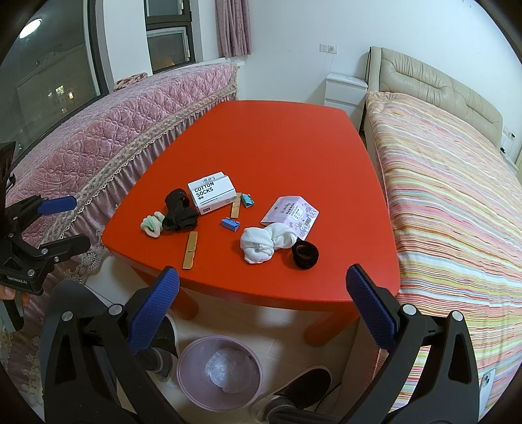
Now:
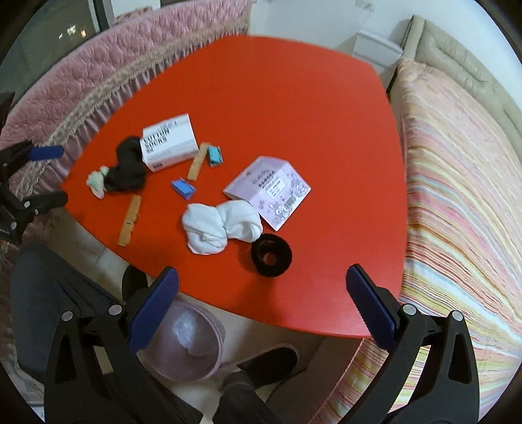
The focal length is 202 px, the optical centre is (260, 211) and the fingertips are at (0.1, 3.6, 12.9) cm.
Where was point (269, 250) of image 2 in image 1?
[302, 252]
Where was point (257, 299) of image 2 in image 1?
[300, 285]
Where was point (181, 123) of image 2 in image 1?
[220, 177]
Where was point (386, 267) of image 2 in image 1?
[383, 262]
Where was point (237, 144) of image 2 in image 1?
[261, 190]
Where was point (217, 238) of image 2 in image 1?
[269, 246]
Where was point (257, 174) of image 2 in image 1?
[283, 207]
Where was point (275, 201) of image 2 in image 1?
[298, 221]
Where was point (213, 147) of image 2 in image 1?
[244, 194]
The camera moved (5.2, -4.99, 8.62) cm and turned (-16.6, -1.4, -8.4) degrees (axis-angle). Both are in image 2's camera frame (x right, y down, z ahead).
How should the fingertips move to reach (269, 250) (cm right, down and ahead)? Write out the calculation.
In image 1: (302, 252)
Lens distortion: small
Corrected for the turn = (302, 252) rotated by (16.6, 1.4, 8.4) degrees = (304, 199)
Shift in y = 199 - 250 = -51 px
Pixels from centre = 199 - 211 = -12 px
Depth = (focal length * move down - pixels from centre * move ahead) / shift = (202 * (-4.99) - (-12) * 8.62) / (-51) = (-1007.98 - (-103.44)) / (-51) = -904.54 / (-51) = 17.7 cm
Right of the camera = (x - centre x) * depth / focal length = (269 - 260) * 17.7 / 202 = 0.8 cm
Down from the camera = (y - centre y) * depth / focal length = (250 - 211) * 17.7 / 202 = 3.4 cm
From the fingertips = (right, down, depth) - fingertips = (0.8, 3.4, 17.7) - (0.1, 3.6, 12.9) = (0.7, -0.2, 4.8) cm
Between the fingers? no
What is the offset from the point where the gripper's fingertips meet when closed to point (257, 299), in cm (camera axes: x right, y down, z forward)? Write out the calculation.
In image 1: (300, 285)
Lens distortion: small
Corrected for the turn = (300, 285) rotated by (16.6, 1.4, 8.4) degrees = (296, 229)
Shift in y = 229 - 299 = -70 px
Pixels from centre = 229 - 211 = 18 px
Depth = (focal length * move down - pixels from centre * move ahead) / shift = (202 * (-4.99) - 18 * 8.62) / (-70) = (-1007.98 - 155.16) / (-70) = -1163.14 / (-70) = 16.6 cm
Right of the camera ~ -0.3 cm
Down from the camera ~ 7.8 cm
From the fingertips = (right, down, depth) - fingertips = (-0.3, 7.8, 16.6) - (0.1, 3.6, 12.9) = (-0.4, 4.2, 3.7) cm
Between the fingers? no
